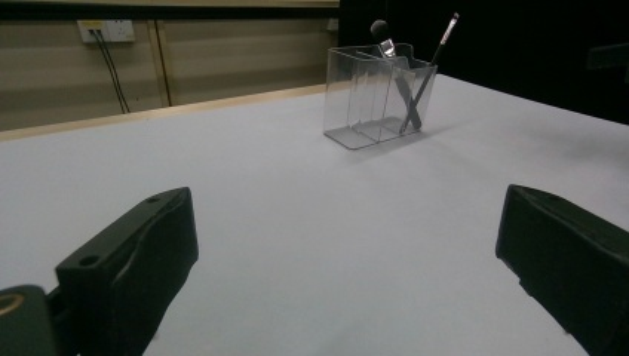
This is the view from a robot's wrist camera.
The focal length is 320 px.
Find which of the spot at pixel <238, 61> and the spot at pixel <122, 172> lies farther from the camera.
[A] the spot at pixel <238, 61> [B] the spot at pixel <122, 172>
=> [A]
Find the distance between the spot at pixel <362, 111> and the camera.
[A] 14 inches [B] 3 inches [C] 7 inches
=> [A]
Work out how far the spot at pixel <198, 74> is from the camera's viewpoint.
[A] 57 inches [B] 30 inches
=> [A]
What's the camera depth reading for the spot at pixel <123, 132>?
[A] 9 inches [B] 14 inches [C] 37 inches [D] 23 inches
=> [B]
Does the spot at pixel <367, 152> lie farther from the camera than the spot at pixel <181, 337>?
[A] Yes [B] No
=> [A]
